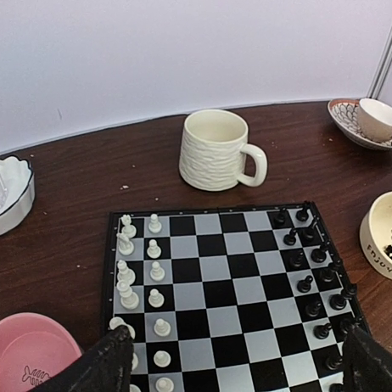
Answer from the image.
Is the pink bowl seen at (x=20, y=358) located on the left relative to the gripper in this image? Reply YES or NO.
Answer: YES
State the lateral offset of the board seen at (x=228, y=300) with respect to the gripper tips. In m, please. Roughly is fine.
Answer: left by 0.01 meters
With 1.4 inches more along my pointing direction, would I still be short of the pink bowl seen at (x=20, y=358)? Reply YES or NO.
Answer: YES
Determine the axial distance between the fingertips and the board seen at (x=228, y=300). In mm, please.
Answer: 151 millimeters
